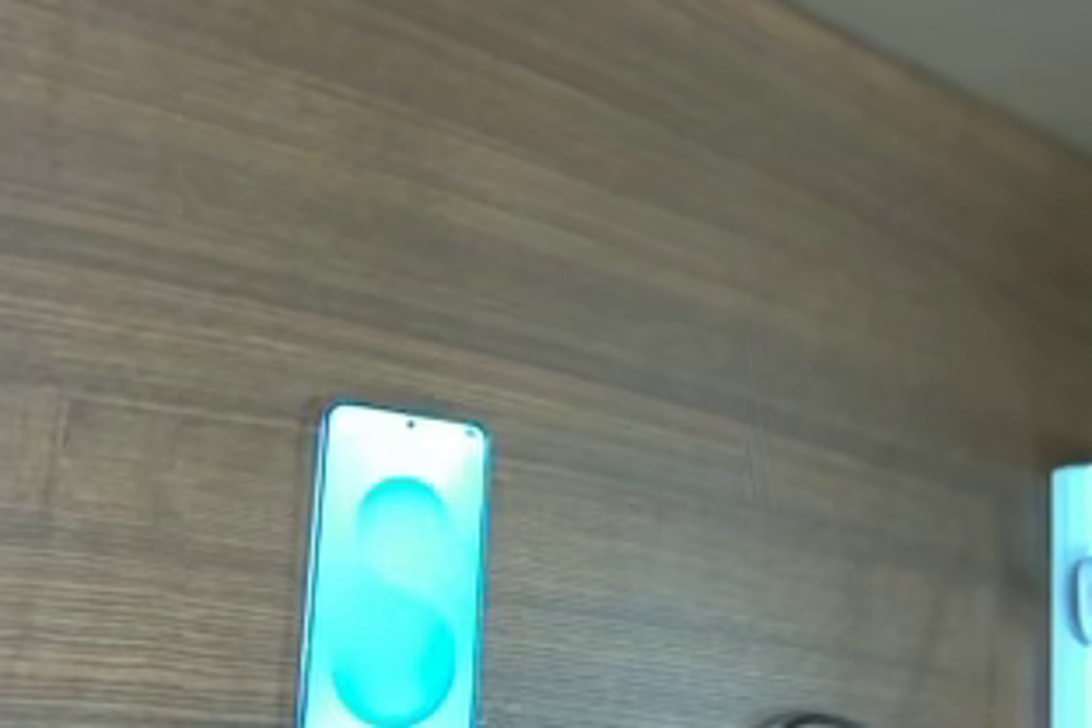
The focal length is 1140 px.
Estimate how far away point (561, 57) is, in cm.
52.0
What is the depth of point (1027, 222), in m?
0.68
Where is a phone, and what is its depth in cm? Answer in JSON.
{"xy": [397, 544], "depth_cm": 43.3}
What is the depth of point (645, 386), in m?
0.52
